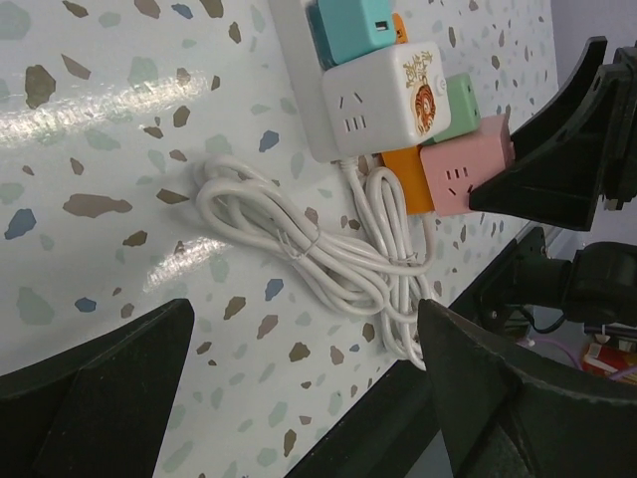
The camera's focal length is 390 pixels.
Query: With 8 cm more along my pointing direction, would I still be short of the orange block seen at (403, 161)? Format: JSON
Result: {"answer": true}
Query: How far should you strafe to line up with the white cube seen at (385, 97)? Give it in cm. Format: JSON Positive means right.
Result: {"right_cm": 4.4}
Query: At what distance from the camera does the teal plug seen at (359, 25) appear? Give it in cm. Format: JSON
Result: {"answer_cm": 22.0}
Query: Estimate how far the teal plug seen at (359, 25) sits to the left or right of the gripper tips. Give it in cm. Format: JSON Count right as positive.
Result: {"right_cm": 2.9}
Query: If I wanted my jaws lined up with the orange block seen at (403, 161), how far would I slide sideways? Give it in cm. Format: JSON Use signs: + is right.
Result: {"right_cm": 7.3}
